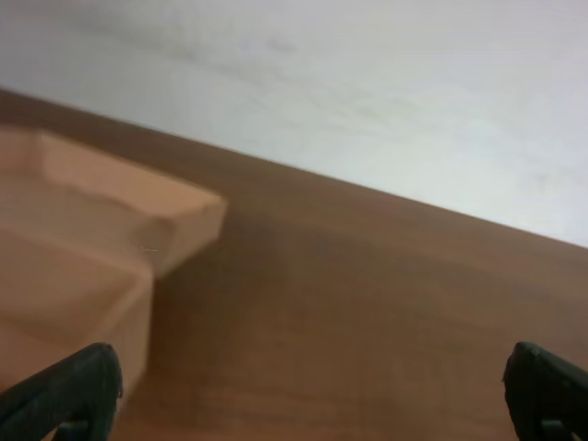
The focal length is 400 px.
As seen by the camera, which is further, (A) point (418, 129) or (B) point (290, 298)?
(A) point (418, 129)

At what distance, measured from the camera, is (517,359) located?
8.8 centimetres

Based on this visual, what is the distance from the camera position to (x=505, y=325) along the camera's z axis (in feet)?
1.490

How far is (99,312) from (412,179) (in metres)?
0.501

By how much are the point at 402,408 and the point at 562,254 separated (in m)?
0.478

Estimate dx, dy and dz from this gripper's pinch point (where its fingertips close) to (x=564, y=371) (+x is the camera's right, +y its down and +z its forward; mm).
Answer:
(47, -5, -23)

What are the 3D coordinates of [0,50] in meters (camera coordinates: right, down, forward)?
(-0.411, -0.239, 0.581)

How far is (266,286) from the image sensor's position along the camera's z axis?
1.355 ft

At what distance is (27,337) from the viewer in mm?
309

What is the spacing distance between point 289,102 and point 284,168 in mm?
102

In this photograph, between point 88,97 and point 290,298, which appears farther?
point 88,97

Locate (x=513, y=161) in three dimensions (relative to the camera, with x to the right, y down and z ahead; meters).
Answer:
(0.346, -0.094, 0.603)

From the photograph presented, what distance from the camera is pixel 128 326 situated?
0.775 ft

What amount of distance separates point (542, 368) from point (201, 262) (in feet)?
1.216

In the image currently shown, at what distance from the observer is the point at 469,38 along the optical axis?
51.2 centimetres

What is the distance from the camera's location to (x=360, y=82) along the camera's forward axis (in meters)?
0.558

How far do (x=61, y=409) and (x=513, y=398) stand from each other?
0.096 meters

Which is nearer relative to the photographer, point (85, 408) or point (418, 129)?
point (85, 408)

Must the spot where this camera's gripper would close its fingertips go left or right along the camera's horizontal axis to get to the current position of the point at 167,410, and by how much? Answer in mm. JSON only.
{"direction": "left", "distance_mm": 95}

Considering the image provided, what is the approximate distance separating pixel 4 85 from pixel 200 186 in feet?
1.151

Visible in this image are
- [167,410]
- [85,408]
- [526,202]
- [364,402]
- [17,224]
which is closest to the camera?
[85,408]

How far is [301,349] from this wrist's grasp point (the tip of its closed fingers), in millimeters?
277

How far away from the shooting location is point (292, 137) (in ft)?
2.020

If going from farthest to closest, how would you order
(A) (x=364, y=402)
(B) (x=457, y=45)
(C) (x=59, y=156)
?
(B) (x=457, y=45) → (C) (x=59, y=156) → (A) (x=364, y=402)

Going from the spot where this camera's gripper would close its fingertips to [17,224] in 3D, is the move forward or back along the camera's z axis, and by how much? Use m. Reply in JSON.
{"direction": "forward", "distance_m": 0.168}

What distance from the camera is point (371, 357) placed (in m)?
0.371

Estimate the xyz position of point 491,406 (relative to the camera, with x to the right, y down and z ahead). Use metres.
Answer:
(0.185, 0.173, 0.358)
